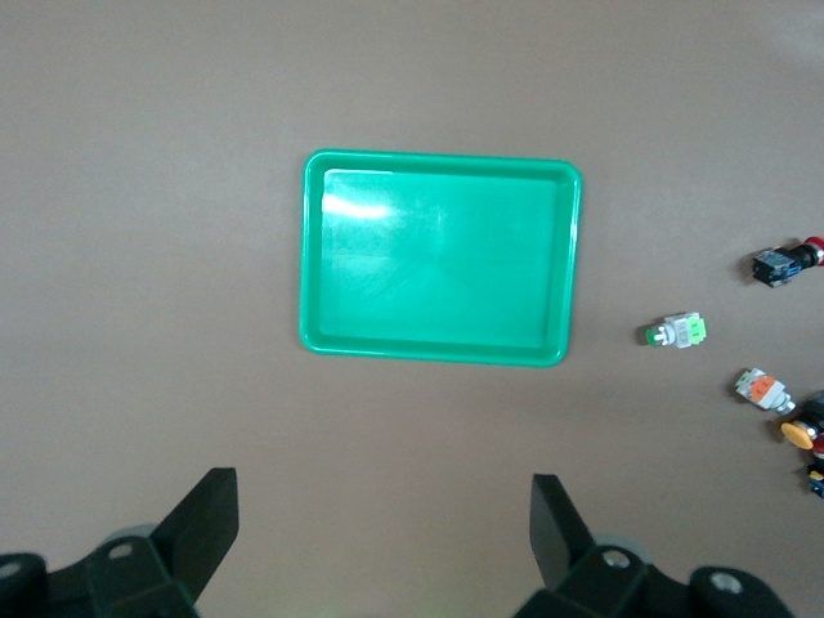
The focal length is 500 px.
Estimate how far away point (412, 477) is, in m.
0.68
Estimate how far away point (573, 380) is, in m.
0.65
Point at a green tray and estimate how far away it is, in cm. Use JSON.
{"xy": [439, 256], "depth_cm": 63.7}
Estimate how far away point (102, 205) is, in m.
0.64
